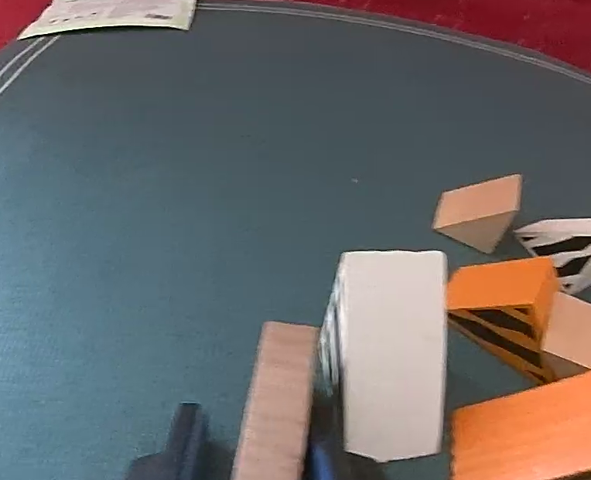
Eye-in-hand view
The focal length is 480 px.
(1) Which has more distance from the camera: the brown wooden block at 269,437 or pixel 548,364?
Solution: pixel 548,364
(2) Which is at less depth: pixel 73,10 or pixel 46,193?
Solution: pixel 46,193
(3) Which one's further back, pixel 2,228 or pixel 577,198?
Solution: pixel 577,198
